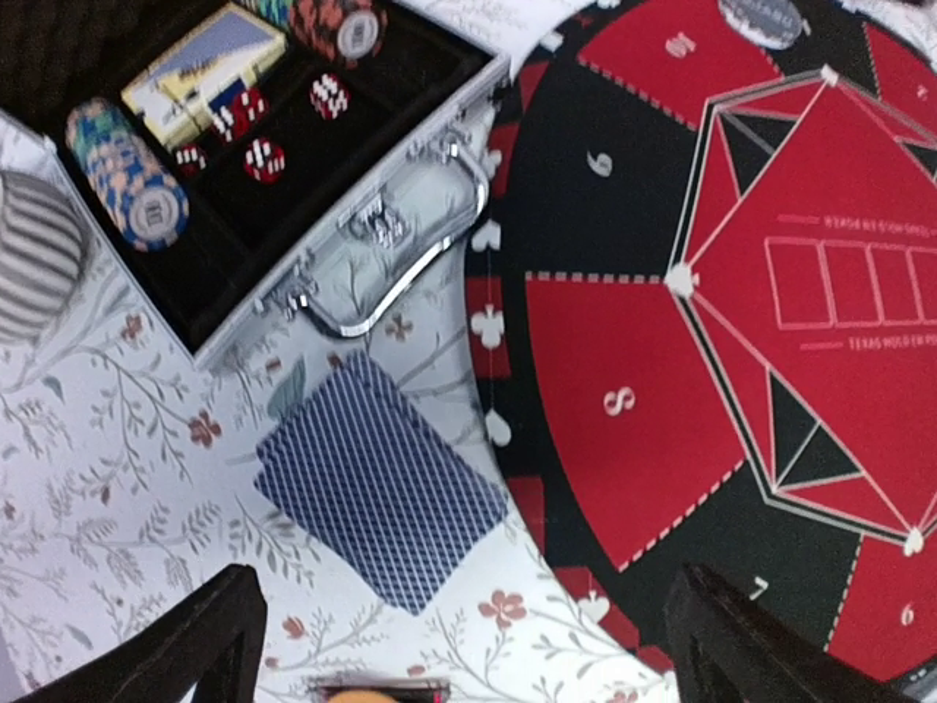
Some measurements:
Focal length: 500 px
Does the checkered cloth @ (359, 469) lie on the left-hand or right-hand side of the gripper? Tell me briefly. -> The answer is left.
Can you tell how far the checkered cloth is from the camera? Tell me briefly. -> About 0.186 meters.
